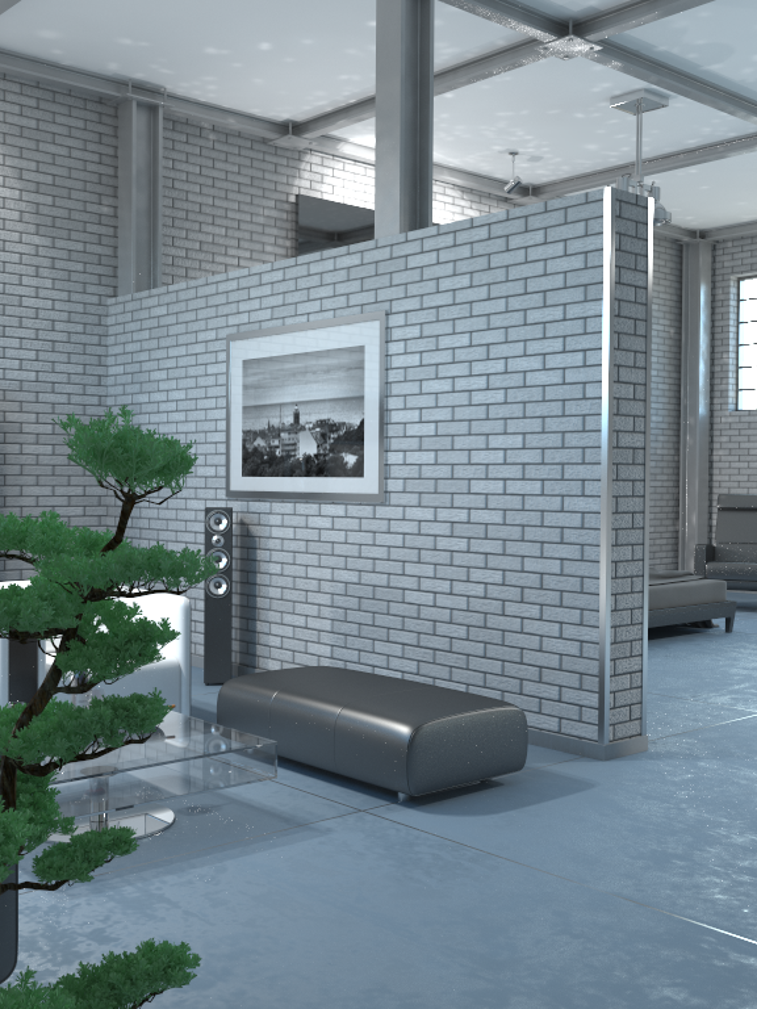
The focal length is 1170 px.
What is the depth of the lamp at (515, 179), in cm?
993.5
